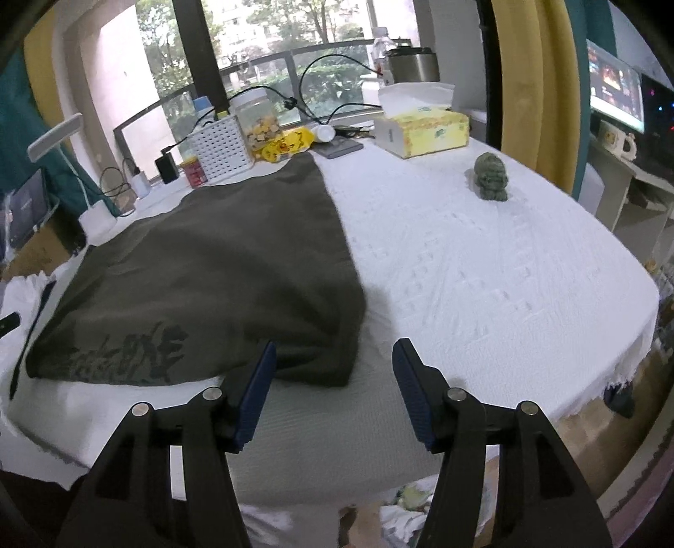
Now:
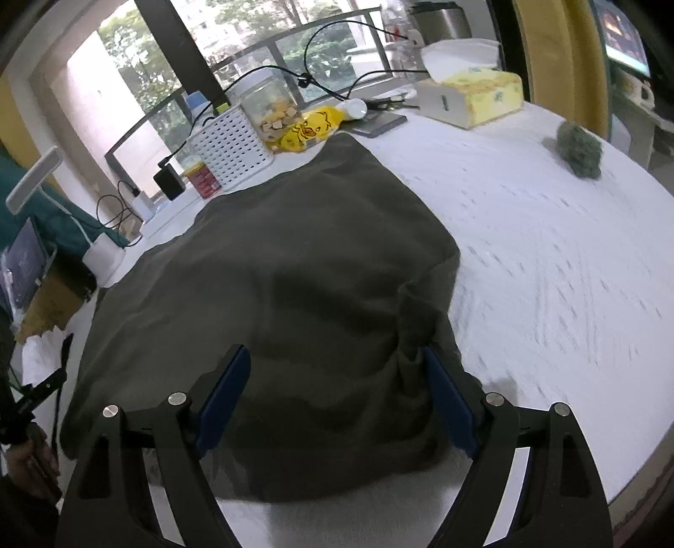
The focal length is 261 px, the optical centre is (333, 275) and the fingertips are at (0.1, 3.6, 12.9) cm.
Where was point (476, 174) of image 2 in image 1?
[386, 193]
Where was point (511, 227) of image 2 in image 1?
[393, 229]
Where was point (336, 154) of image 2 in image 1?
[293, 168]
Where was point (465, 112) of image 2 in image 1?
[402, 144]
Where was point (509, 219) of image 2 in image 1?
[395, 223]
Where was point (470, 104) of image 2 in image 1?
[407, 138]
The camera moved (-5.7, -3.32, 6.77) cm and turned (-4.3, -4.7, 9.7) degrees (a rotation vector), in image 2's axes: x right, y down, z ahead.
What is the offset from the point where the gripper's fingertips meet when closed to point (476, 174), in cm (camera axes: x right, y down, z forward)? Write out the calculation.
Match in image 1: (386, 193)
Lens distortion: too large to triangulate
Depth ≈ 18.0 cm
Right of the camera ≈ 11.7 cm
Down from the camera ≈ -8.3 cm
From the fingertips = (right, down, depth) - fingertips = (11.7, -8.3, 18.0) - (0.1, 3.6, 12.9) = (11.6, -11.9, 5.1) cm
Between the fingers? no
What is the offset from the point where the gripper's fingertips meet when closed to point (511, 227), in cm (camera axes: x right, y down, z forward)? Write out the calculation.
Match in image 1: (393, 229)
Lens distortion: too large to triangulate
Depth ≈ 13.9 cm
Right of the camera ≈ 11.6 cm
Down from the camera ≈ -3.1 cm
From the fingertips = (right, down, depth) - fingertips = (11.6, -3.1, 13.9) - (0.1, 3.6, 12.9) = (11.5, -6.7, 1.0) cm
Between the fingers? no
